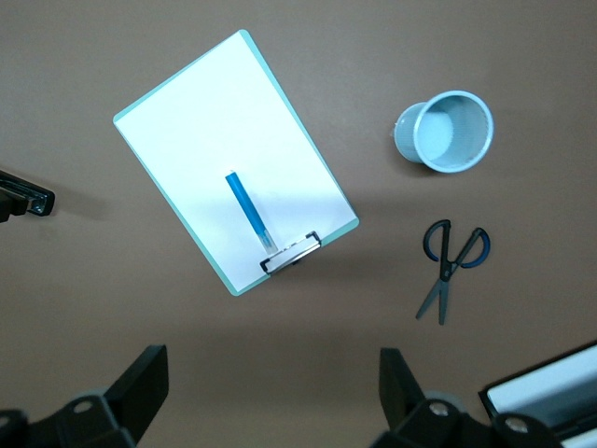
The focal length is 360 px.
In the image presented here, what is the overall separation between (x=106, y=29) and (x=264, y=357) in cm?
52.2

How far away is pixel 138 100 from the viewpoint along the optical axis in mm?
493

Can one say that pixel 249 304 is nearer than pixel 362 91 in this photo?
No

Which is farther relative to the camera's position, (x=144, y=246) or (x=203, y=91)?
(x=144, y=246)

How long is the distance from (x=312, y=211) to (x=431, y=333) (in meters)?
0.269

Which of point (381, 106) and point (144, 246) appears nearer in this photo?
point (381, 106)

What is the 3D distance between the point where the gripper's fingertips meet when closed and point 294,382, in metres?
0.461

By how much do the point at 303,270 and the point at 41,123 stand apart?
0.425m

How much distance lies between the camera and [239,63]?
1.579 ft

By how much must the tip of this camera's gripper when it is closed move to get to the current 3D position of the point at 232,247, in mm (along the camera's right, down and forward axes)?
(-90, -27, 371)

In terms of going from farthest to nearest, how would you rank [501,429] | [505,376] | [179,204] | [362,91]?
1. [505,376]
2. [179,204]
3. [362,91]
4. [501,429]

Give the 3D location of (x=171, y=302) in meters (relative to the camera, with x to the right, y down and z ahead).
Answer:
(-0.200, 0.119, 0.556)

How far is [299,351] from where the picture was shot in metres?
0.571

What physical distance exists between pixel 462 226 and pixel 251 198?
309 mm

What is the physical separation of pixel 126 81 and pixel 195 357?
423 mm

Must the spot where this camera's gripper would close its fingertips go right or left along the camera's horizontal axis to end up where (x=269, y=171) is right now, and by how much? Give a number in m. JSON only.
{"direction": "left", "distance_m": 0.034}

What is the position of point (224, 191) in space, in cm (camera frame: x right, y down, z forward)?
(-10.9, -4.8, 51.7)

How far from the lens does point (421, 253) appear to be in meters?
0.535

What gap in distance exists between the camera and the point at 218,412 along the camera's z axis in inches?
23.47

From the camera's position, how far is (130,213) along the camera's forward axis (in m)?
0.527

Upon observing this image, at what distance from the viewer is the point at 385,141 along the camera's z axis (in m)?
0.502

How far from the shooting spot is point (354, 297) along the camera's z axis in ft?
1.808

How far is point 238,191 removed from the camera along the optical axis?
0.503 metres

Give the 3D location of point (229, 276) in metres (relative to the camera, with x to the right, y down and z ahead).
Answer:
(-0.107, 0.077, 0.544)

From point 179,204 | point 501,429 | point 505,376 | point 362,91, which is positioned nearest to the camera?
point 501,429

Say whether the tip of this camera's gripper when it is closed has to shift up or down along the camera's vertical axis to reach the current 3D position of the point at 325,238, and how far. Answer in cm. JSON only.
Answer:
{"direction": "up", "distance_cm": 4.1}

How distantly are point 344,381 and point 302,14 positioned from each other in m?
0.544
